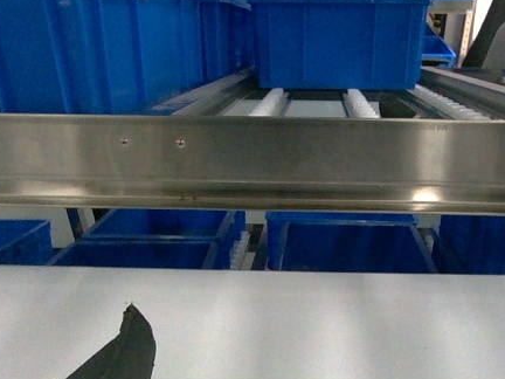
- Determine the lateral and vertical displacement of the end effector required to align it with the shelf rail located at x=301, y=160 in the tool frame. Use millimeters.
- The gripper should go 17mm left and 116mm down.
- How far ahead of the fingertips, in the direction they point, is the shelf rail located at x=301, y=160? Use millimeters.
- I'd say 379mm.
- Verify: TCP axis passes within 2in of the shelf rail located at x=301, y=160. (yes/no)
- No
